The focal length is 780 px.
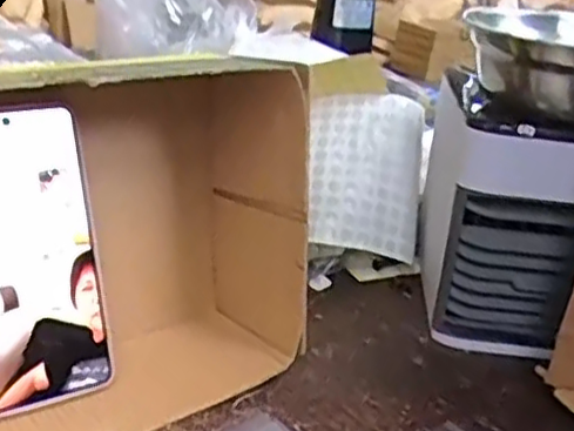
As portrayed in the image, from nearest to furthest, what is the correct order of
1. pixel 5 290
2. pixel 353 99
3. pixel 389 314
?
pixel 5 290 → pixel 389 314 → pixel 353 99

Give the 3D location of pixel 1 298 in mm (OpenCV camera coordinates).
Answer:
(-156, 45, 424)

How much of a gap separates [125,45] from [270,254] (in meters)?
0.55

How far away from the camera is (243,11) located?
0.83 m

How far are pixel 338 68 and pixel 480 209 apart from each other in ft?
0.65

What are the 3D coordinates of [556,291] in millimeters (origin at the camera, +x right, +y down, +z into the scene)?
(181, 51, 527)

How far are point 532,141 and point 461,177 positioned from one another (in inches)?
1.89

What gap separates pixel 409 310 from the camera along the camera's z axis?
0.59 meters

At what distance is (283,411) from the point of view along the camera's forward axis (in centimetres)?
46.1

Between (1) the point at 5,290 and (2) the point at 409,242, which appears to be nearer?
(1) the point at 5,290

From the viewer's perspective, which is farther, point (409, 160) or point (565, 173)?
point (409, 160)

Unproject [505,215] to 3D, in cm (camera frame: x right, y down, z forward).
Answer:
(14.2, 0.0, 51.0)

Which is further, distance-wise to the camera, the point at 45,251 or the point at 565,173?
the point at 565,173

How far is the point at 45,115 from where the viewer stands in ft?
1.42

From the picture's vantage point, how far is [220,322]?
0.53m

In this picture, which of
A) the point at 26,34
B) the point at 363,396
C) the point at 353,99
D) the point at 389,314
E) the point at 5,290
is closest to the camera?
the point at 5,290

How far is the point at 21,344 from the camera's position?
0.42m

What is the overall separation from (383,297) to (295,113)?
0.21 metres

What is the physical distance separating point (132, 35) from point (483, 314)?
1.924ft

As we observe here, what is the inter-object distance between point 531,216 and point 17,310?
0.32 meters

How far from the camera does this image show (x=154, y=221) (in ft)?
1.70

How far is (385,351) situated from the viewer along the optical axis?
53.5cm

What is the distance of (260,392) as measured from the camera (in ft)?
1.56
